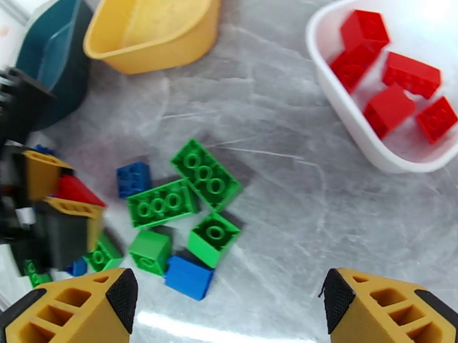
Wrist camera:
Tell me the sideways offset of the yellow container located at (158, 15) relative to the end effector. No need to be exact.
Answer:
Something like 10cm to the left.
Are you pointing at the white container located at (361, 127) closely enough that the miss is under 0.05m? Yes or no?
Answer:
no
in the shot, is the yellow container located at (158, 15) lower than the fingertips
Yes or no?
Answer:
No.
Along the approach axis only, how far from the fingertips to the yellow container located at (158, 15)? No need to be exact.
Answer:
32cm.
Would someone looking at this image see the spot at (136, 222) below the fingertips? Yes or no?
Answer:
No.
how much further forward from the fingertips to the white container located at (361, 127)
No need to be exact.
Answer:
I'd say 10cm.
